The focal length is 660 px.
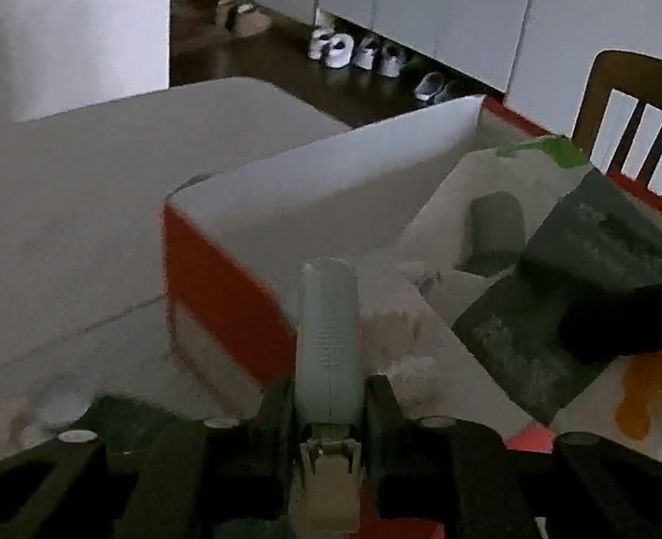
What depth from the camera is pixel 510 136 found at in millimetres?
485

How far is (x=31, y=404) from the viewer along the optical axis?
0.345 metres

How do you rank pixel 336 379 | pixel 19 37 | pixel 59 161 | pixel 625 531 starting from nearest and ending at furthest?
pixel 625 531 < pixel 336 379 < pixel 59 161 < pixel 19 37

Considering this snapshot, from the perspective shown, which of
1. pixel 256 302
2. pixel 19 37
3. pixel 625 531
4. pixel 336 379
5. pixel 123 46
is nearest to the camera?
pixel 625 531

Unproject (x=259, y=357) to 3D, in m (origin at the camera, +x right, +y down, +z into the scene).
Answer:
(-0.035, 0.043, 0.321)

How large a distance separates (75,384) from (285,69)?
2358 millimetres

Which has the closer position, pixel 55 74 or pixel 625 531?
pixel 625 531

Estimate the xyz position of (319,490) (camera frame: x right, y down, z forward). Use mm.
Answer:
(-2, 41, 118)

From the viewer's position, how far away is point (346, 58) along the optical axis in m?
2.616

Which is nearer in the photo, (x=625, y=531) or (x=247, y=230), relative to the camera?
(x=625, y=531)

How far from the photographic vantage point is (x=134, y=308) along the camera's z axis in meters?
0.417

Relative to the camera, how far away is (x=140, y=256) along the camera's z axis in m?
0.456

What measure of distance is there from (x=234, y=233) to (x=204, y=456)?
11.38 inches

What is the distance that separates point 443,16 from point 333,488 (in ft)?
7.648

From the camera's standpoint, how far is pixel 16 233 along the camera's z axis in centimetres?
45.6

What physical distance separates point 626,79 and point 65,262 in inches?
34.74

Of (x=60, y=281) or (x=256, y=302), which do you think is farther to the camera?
(x=60, y=281)

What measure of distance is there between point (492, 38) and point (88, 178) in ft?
6.207

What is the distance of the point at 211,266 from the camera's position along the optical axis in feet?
1.061

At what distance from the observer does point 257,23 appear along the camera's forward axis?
2.778 meters

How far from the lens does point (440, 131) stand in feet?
1.503

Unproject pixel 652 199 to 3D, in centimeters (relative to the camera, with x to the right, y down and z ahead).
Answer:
(22.4, -4.6, 41.7)

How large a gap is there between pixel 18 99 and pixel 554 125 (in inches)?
64.58
